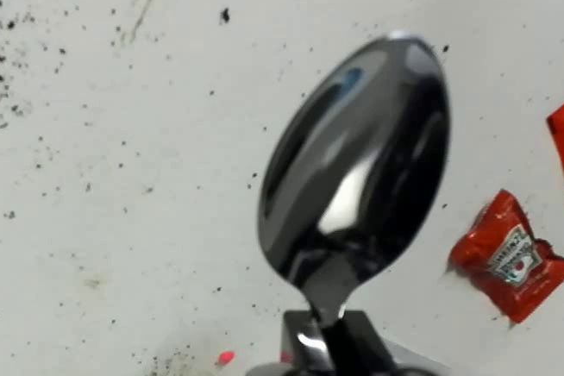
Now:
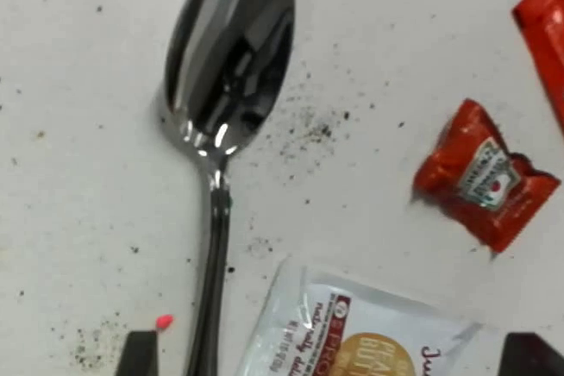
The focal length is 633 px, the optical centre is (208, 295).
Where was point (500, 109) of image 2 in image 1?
[529, 200]
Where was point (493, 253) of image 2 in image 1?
[512, 324]
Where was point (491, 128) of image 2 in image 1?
[521, 216]
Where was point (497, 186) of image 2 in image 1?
[521, 266]
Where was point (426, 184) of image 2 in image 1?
[460, 259]
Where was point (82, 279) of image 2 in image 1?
[164, 314]
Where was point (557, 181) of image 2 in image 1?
out of view
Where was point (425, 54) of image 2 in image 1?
[471, 149]
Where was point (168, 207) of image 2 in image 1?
[243, 259]
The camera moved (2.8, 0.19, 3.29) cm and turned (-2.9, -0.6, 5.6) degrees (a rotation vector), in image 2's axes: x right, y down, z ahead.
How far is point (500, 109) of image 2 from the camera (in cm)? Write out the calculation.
Match in image 1: (529, 200)
Lens distortion: small
Corrected for the turn = (529, 200) rotated by (2.9, 0.6, -5.6) degrees = (528, 135)
Shift in x = 528 - 500 = 28 px
Pixels from centre = 528 - 208 = 320 px
Depth = (focal length * move right - pixels from centre * move ahead) / shift = (633 * 2.8 - 320 * 3.29) / 28 = (1772.4 - 1052.8) / 28 = 719.6 / 28 = 25.7 cm
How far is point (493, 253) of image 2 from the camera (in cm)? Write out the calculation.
Match in image 1: (512, 324)
Lens distortion: small
Corrected for the turn = (512, 324) rotated by (2.9, 0.6, -5.6) degrees = (520, 262)
Shift in x = 520 - 493 = 27 px
Pixels from centre = 520 - 208 = 312 px
Depth = (focal length * move right - pixels from centre * move ahead) / shift = (633 * 2.8 - 312 * 3.29) / 27 = (1772.4 - 1026.48) / 27 = 745.92 / 27 = 27.6 cm
